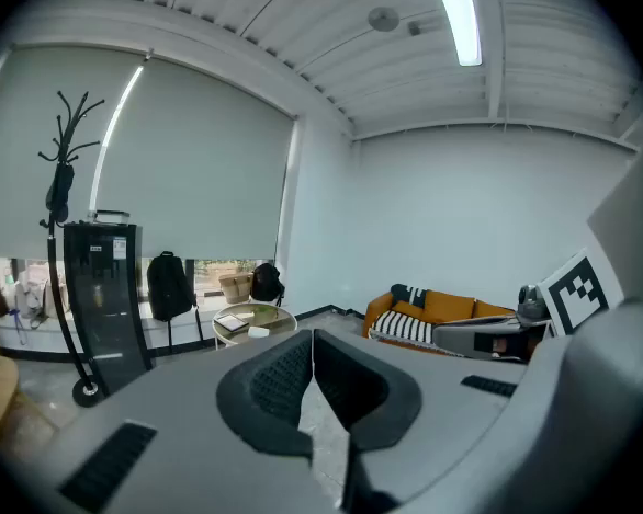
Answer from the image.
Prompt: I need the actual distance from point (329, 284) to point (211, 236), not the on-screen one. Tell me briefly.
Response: 1.82 m or so.

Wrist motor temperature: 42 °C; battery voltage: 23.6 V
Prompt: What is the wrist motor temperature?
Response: The wrist motor temperature is 42 °C.

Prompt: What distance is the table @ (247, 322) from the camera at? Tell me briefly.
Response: About 1.16 m from the camera.

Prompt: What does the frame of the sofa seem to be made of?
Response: It seems to be made of wood.

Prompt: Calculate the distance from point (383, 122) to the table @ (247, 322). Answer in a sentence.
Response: That's roughly 3.19 m.

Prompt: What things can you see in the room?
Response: I can see a coat rack, a dark cabinet, black bags, a small round table, a sofa with cushions, window blinds and a black and white marker board.

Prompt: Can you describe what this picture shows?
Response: It is a wide-angle view of a bright room with white walls, large window blinds and some furniture, with a grey and black gripper in the foreground.

